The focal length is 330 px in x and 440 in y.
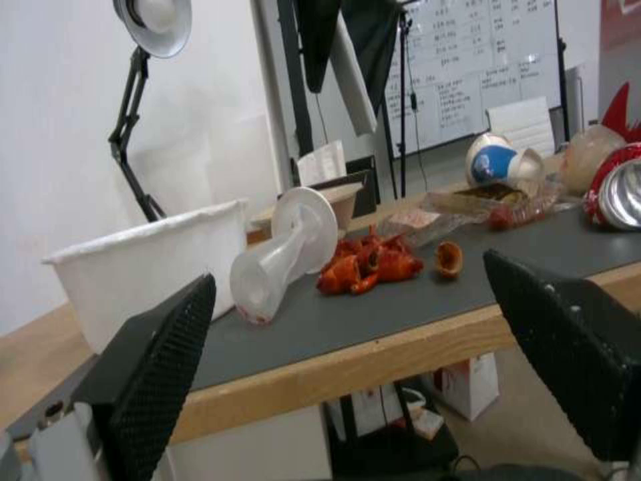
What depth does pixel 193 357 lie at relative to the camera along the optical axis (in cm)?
10.1

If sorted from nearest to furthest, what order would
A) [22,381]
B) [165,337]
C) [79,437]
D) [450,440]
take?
[79,437], [165,337], [22,381], [450,440]

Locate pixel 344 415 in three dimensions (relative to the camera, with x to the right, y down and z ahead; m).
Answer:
(0.083, 0.436, 1.106)

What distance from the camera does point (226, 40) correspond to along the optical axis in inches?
31.79

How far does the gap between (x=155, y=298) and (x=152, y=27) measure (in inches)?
16.04

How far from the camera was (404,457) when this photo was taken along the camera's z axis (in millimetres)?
1083

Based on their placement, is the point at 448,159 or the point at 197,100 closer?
the point at 197,100

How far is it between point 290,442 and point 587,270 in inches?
34.58

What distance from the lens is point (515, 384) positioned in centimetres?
137.2

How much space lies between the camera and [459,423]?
1265mm

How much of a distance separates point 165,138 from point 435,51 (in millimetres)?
2406

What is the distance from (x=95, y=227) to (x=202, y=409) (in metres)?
0.813

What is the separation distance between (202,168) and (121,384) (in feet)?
2.722

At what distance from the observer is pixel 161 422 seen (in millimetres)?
83

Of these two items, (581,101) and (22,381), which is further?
(581,101)

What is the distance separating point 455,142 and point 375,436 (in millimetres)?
2367

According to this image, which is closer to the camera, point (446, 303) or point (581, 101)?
point (446, 303)

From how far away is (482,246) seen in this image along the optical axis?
0.350m

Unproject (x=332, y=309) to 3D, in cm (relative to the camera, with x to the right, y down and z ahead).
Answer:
(1.2, 4.5, 30.1)

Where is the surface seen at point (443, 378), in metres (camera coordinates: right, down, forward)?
(0.512, 0.416, 1.341)

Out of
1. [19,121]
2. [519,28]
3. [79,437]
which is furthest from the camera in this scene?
[519,28]

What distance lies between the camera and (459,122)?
8.805 ft

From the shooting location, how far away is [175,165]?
2.747ft
